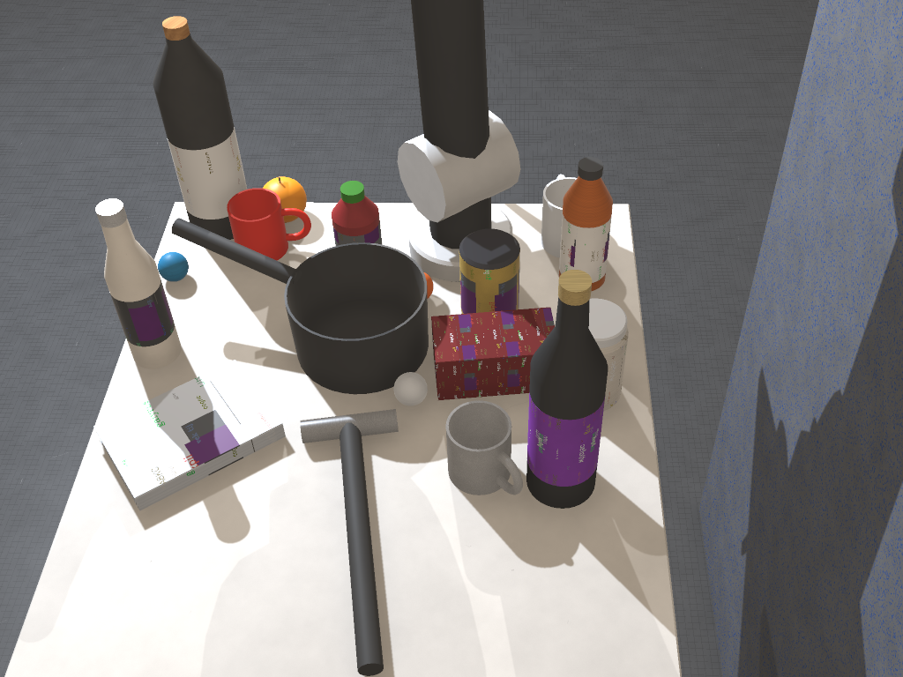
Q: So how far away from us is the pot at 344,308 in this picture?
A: Along the camera's viewing axis, the pot at 344,308 is 1.37 m out.
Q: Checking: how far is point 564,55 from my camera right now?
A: The range from the camera to point 564,55 is 3.19 m.
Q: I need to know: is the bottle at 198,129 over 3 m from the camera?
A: Nope.
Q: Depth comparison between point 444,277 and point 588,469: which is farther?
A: Between point 444,277 and point 588,469, the more distant from the lens is point 444,277.
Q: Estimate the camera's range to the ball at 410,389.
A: The depth of the ball at 410,389 is 1.23 m.
